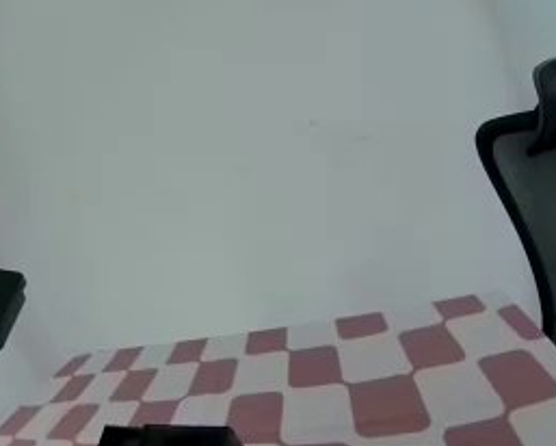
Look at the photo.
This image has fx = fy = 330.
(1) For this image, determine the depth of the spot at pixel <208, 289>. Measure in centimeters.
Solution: 110.0 cm.
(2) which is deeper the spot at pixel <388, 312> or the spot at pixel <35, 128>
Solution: The spot at pixel <35, 128>.
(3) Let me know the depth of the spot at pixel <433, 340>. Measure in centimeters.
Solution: 39.6 cm.
